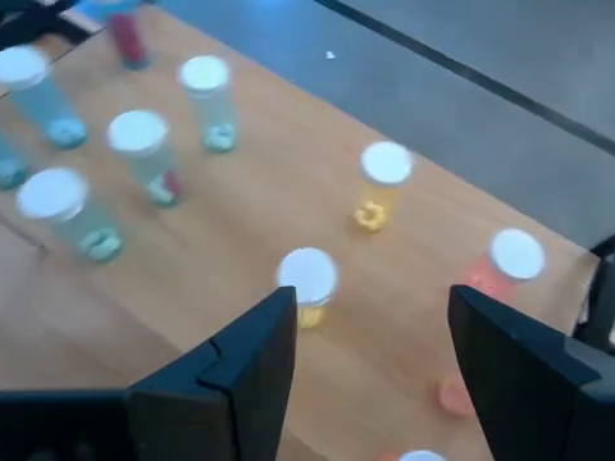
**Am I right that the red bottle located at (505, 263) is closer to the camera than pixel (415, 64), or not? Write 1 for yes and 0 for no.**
1

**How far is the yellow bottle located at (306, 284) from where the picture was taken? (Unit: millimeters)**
That's 183 mm.

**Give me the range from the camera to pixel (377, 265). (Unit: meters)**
I'd estimate 0.257 m.

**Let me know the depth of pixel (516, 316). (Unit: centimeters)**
Maybe 8.1 cm.

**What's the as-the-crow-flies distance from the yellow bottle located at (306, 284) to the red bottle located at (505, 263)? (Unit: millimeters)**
Around 95 mm.

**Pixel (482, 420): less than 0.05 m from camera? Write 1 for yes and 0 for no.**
0

